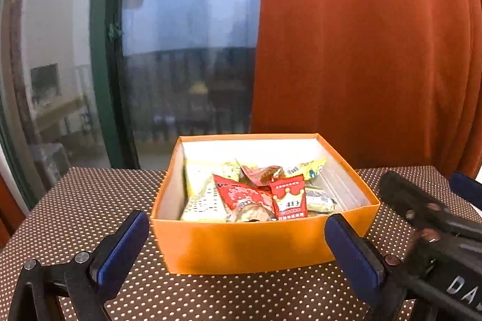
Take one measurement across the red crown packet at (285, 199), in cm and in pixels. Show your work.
Physical size ≈ 5.4 cm
Opposite edges: (273, 202), (305, 195)
Apparent size = √((305 - 273)² + (202 - 195)²) = 33 px
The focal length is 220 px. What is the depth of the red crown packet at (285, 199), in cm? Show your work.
Distance from the camera = focal length · physical size / apparent size = 220 · 5.4 / 33 = 36.0 cm
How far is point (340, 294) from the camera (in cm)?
24.0
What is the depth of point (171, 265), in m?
0.266
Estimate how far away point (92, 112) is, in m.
0.615
